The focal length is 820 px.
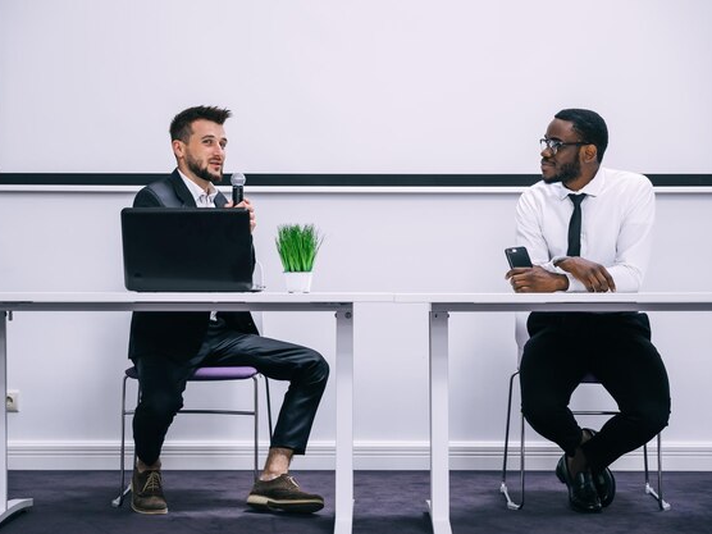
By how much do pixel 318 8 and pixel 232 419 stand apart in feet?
5.82

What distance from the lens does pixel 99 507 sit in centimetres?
280

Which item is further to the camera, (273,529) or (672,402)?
(672,402)

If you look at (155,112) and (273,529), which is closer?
(273,529)

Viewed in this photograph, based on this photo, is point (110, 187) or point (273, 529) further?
point (110, 187)

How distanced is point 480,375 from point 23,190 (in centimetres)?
208

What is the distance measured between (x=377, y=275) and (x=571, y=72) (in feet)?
3.90

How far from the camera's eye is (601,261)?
2955mm

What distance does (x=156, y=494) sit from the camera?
8.92ft

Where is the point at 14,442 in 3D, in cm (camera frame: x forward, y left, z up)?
(345, 144, -74)

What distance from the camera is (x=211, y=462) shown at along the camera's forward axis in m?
3.45

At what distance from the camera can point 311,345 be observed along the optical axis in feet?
11.5

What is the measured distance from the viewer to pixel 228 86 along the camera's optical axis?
3.46m

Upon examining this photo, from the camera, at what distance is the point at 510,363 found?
3508mm

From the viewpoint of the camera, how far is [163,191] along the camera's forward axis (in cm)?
289

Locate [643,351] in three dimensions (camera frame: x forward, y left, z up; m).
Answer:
(2.71, -0.94, -0.28)

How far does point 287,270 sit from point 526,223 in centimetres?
102

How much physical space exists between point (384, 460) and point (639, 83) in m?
1.92

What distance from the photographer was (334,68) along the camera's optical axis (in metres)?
3.47

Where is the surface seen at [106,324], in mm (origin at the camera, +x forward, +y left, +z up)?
(3473, 1056, -244)

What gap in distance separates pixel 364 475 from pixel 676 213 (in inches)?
67.5
